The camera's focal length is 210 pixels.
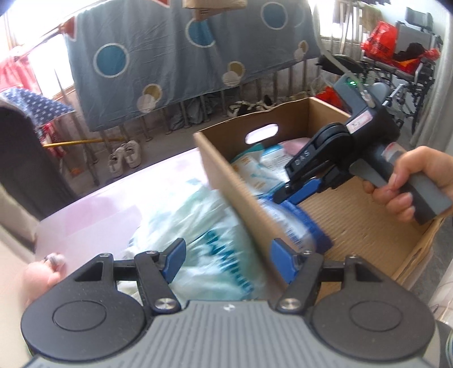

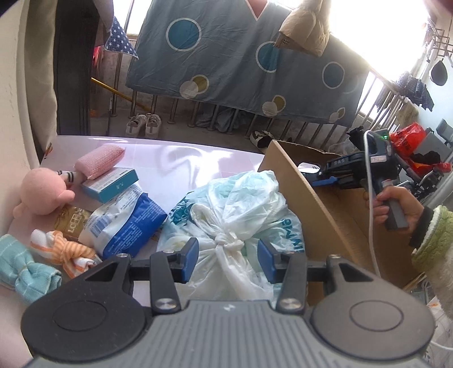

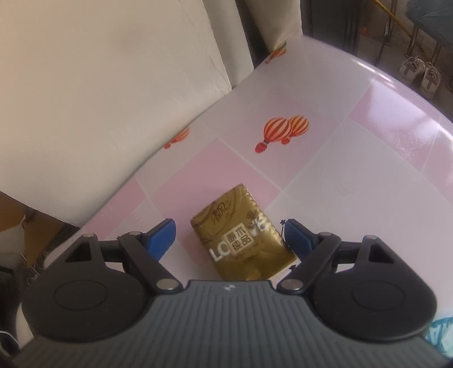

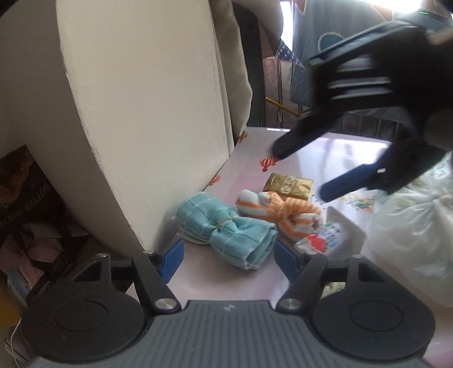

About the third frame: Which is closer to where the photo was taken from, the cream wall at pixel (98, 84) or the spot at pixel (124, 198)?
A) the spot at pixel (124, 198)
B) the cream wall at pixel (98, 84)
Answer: B
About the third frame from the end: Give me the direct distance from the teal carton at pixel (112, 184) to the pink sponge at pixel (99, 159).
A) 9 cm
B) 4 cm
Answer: A
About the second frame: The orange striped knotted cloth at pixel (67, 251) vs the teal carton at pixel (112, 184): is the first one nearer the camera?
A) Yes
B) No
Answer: A
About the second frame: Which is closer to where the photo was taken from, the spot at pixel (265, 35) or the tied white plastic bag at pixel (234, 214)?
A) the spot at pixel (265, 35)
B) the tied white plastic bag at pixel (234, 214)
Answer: B
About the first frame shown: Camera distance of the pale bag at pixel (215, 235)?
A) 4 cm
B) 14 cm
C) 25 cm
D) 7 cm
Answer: C
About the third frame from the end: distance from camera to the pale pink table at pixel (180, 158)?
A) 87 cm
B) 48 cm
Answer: B
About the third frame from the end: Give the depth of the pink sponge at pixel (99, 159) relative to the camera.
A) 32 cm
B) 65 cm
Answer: A
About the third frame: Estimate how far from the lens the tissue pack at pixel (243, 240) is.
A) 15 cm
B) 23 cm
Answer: A
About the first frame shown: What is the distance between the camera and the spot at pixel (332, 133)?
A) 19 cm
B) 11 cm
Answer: A
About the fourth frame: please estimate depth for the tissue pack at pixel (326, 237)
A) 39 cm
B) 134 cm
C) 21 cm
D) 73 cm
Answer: C
